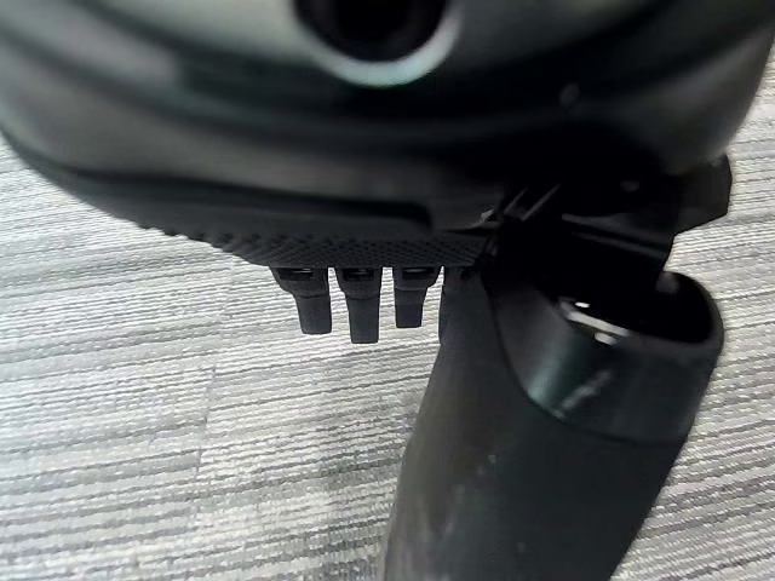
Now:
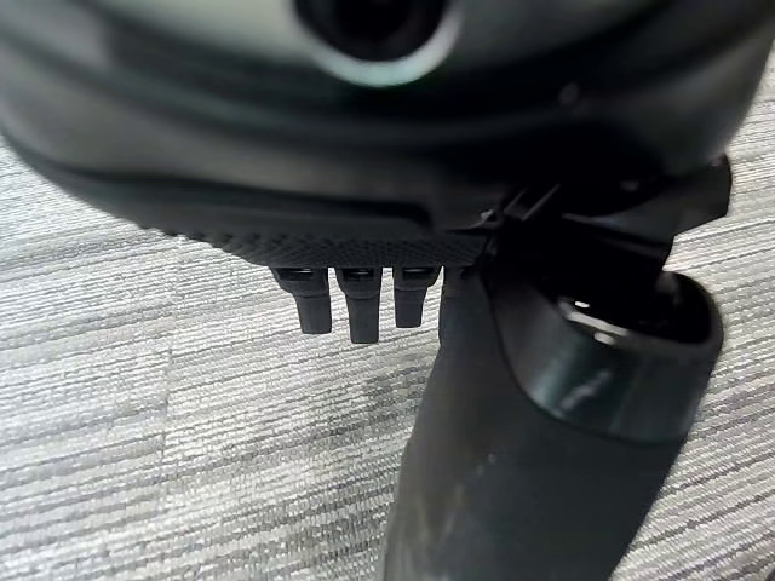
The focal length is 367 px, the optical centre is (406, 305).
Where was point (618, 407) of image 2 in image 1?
on the gripper
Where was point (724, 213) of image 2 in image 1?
on the gripper
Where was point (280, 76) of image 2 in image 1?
on the gripper
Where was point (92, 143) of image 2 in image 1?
on the gripper
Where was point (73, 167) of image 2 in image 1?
on the gripper
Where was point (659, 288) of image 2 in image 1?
on the gripper
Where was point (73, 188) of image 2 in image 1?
on the gripper
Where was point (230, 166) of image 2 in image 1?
on the gripper
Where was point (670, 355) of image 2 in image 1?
on the gripper
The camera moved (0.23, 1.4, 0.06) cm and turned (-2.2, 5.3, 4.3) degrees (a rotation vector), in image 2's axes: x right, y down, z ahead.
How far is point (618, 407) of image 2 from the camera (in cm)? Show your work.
In image 1: it moves with the camera, so can't triangulate
Estimated depth ≈ 5.5 cm
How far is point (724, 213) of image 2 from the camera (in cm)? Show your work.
In image 1: it moves with the camera, so can't triangulate
Estimated depth ≈ 7.0 cm
